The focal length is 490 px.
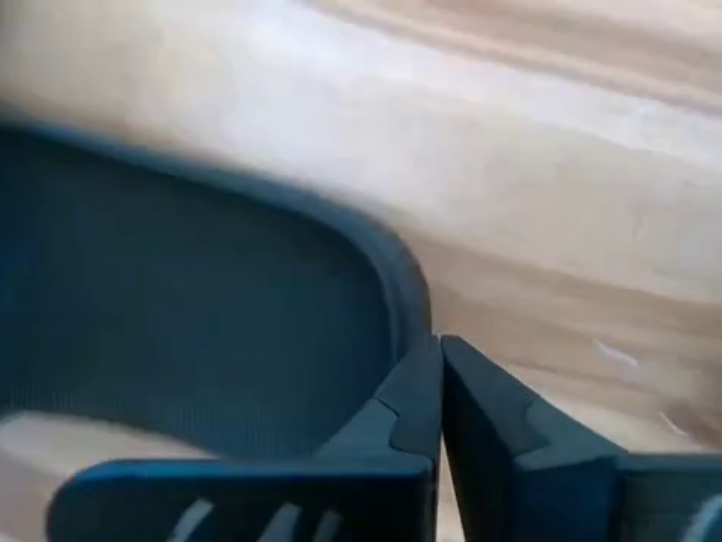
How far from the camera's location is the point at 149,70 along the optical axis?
6.35 inches

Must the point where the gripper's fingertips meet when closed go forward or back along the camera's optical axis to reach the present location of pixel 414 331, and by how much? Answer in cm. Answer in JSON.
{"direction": "forward", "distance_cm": 3.1}

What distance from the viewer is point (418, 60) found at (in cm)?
13.5

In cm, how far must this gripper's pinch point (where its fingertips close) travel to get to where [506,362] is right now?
4.3

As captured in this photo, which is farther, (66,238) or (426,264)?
(66,238)

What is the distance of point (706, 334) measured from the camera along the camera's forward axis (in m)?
0.125

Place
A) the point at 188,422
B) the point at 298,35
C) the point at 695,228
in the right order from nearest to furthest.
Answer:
the point at 695,228 < the point at 298,35 < the point at 188,422

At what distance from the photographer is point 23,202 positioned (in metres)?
0.174

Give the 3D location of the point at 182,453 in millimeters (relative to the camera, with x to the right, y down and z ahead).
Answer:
(-61, 63, 171)

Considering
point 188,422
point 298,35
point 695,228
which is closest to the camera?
point 695,228

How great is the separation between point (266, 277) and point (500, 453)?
103 mm

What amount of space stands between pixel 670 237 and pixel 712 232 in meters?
0.010

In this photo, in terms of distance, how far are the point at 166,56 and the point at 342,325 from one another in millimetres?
102

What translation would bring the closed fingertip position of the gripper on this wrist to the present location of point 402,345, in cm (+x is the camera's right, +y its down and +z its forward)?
(-0.7, 0.2, 2.9)

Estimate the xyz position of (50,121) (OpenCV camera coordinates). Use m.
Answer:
(-0.107, -0.052, 0.176)

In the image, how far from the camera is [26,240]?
176 mm

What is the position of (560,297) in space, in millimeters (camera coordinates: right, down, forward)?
(57, 8, 135)

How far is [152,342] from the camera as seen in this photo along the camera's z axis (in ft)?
0.548

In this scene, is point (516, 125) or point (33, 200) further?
point (33, 200)

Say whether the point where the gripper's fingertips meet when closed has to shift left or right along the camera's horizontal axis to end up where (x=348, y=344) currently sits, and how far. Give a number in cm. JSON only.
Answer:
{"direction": "left", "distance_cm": 2.2}

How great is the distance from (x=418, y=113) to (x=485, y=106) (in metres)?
0.019

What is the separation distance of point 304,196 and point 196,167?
1.46 inches

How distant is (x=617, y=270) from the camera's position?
0.425ft

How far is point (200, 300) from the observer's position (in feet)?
0.520

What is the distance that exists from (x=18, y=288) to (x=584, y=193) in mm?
191

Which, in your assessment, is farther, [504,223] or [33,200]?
[33,200]

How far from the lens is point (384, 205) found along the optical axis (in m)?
0.145
